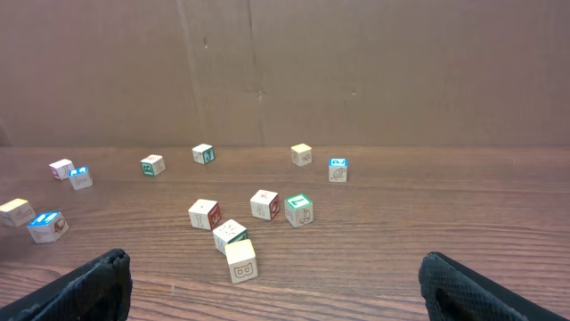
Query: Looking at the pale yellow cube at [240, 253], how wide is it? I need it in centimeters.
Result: about 2.9 cm
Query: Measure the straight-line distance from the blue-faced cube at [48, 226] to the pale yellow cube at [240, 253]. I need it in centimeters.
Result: about 28.7 cm
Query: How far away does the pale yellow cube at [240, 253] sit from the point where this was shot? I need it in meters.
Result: about 0.313 m
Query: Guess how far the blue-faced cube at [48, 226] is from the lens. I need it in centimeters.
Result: about 39.2 cm
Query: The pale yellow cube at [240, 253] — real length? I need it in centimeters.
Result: about 4.1 cm
